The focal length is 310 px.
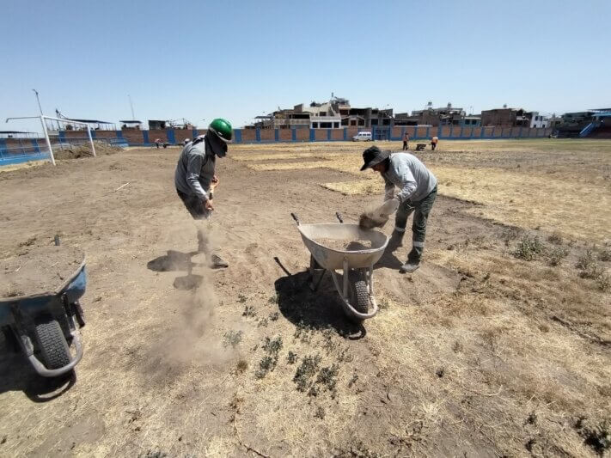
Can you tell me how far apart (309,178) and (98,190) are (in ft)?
25.9

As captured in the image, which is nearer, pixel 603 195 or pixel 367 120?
pixel 603 195

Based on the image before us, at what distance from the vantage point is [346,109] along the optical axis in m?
76.5

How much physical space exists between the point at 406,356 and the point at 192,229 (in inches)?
195

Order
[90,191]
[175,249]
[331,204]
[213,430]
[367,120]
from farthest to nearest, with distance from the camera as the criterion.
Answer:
1. [367,120]
2. [90,191]
3. [331,204]
4. [175,249]
5. [213,430]

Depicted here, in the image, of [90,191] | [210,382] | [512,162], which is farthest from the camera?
[512,162]

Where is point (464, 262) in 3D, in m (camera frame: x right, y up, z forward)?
(2.50, -0.53, 4.89)

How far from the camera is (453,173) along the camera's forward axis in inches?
588

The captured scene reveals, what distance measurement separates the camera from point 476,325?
338cm

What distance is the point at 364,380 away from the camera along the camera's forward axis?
2.66 m

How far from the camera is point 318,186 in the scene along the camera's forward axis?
11.6 m

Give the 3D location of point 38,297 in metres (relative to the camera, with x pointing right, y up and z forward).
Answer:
(-2.00, -0.51, 2.32)

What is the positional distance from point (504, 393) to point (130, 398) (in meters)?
3.01

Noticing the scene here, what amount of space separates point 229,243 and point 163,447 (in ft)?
12.6

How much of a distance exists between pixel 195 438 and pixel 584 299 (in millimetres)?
4496

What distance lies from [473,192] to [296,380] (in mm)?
9831

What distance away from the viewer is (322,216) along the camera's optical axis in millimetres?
7555

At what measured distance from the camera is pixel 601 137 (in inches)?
2429

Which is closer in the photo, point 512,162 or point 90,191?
point 90,191

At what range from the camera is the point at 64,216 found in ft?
24.6

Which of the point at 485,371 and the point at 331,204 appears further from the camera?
the point at 331,204

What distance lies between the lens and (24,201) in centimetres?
916

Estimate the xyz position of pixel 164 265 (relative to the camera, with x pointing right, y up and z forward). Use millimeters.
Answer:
(-2179, -571, 4805)
